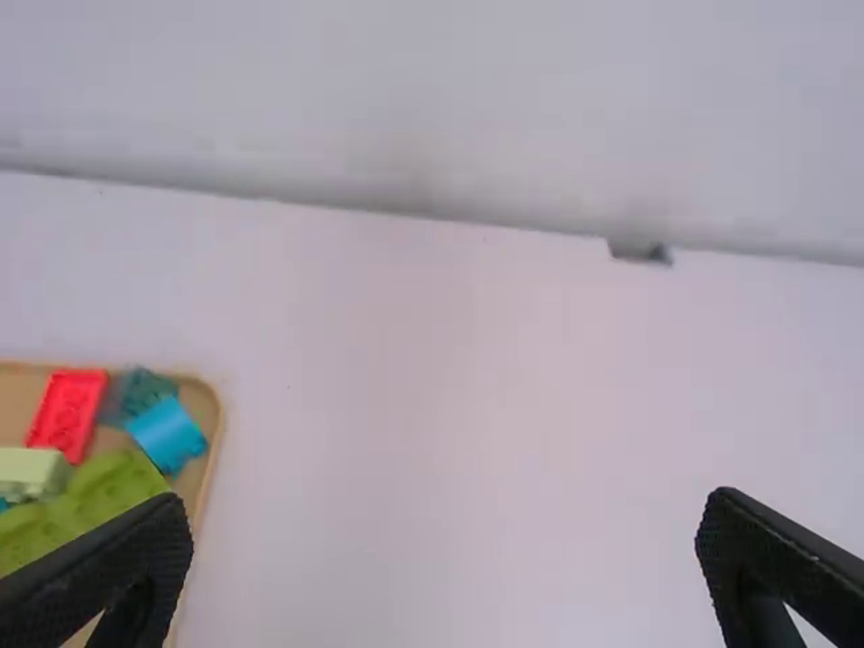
Prompt: Looking down the gripper's axis, how far ahead of the tips is the blue block at (168, 435)? Answer in millimetres. A rough figure will do. Spell it out.
Response: One hundred eighty-four millimetres

Prompt: What's the spacing between the jaw tips and the lumpy green block at (97, 505)? Answer in millimetres. A rough figure will do. Spell it out.
Response: Two hundred seventy-five millimetres

Prompt: How far should the hand move laterally to line up with the blue block at (168, 435)? Answer in millimetres. A rough figure will do. Spell it out.
Response: Left one hundred sixty-six millimetres

Prompt: The red block at (68, 412) within 700 millimetres of the fingers' ends? Return a boolean.
Response: True

